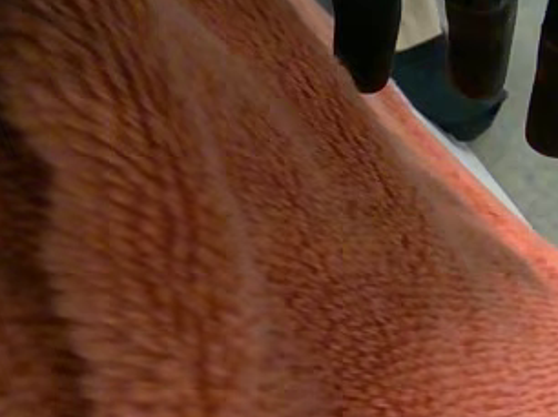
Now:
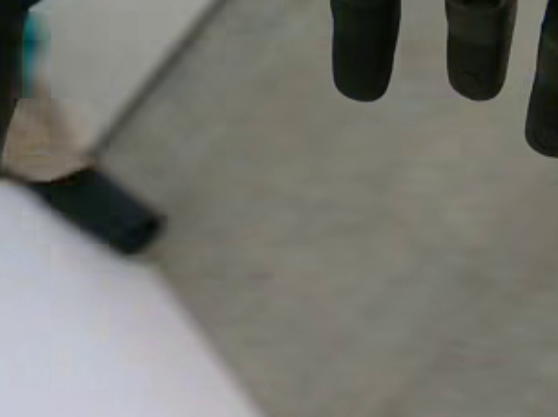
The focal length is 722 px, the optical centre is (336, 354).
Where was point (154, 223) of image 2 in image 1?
[500, 103]
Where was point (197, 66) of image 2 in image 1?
out of view
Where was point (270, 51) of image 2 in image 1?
out of view
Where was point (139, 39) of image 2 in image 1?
out of view
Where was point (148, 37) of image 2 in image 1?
out of view
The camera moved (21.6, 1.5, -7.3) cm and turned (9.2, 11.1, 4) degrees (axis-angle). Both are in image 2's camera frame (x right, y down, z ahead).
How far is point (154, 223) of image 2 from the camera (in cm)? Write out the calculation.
Match in image 1: (500, 103)
Lens distortion: small
Corrected for the turn = (500, 103) rotated by (-9.2, -11.1, -4) degrees = (341, 226)
Disparity in x = 341 - 154 = 187 px
Pixels from centre = 341 - 336 = 5 px
Depth = (focal length * move right - pixels from centre * move ahead) / disparity = (722 * 21.6 - 5 * (-7.3)) / 187 = (15595.2 - (-36.5)) / 187 = 15631.7 / 187 = 83.6 cm
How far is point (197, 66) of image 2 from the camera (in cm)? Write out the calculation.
Match in image 1: out of view, so can't triangulate
Depth by eye ~ 95.1 cm
